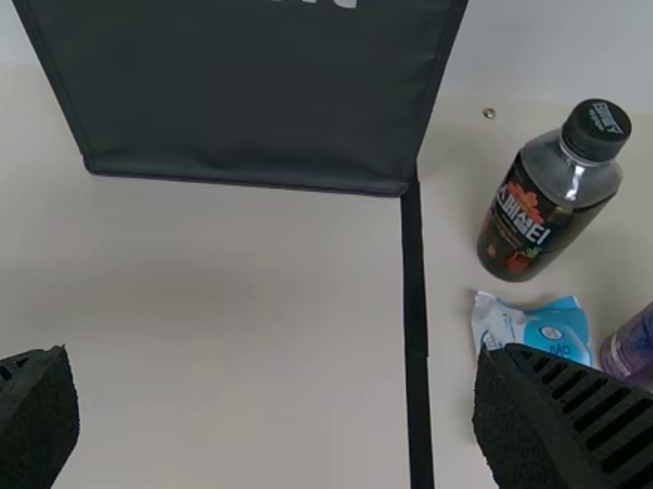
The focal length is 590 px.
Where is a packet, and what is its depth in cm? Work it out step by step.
Position in the image: (552, 329)
Opposite edges: (471, 317), (588, 332)
Size in the image = √((588 − 471)² + (332 − 317)²) = 118 px
Actual size ≈ 8.8 cm
Depth = focal length × actual size ÷ size in the image = 590 × 8.8 ÷ 118 = 44.0 cm
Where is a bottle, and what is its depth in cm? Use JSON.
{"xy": [563, 177], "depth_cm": 40.1}
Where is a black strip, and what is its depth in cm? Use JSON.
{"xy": [414, 274], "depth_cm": 50.5}
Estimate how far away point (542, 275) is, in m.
0.52
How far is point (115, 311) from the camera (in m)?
0.47
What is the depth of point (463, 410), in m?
0.46
